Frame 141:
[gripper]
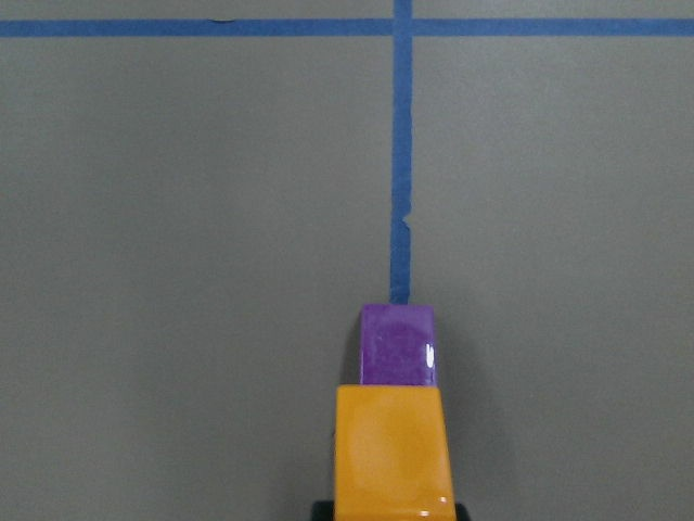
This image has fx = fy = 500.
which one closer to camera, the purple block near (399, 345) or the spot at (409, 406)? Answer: The spot at (409, 406), by the look of it.
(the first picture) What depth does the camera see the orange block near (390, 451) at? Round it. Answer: Maybe 6 in.
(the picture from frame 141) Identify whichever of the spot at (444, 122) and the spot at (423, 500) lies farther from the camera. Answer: The spot at (444, 122) is the more distant one.
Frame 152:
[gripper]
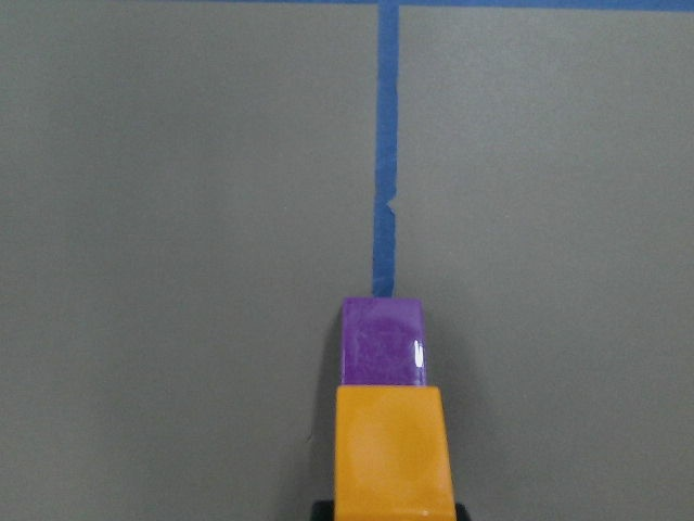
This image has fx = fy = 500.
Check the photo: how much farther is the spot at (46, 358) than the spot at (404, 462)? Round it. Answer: That's about 3 in.
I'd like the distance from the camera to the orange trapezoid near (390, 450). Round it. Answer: About 6 in from the camera.
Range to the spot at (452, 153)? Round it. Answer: 9 in.
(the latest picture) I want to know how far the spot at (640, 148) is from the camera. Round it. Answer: The spot at (640, 148) sits about 9 in away.
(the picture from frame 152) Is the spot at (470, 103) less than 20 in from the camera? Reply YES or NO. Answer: YES
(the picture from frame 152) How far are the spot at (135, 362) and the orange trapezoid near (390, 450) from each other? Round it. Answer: Roughly 5 in in a straight line.
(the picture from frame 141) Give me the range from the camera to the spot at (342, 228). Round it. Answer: It's 10 in away.
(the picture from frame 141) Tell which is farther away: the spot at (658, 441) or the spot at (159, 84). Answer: The spot at (159, 84) sits farther back.
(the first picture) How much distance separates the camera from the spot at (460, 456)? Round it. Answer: 9 in from the camera.
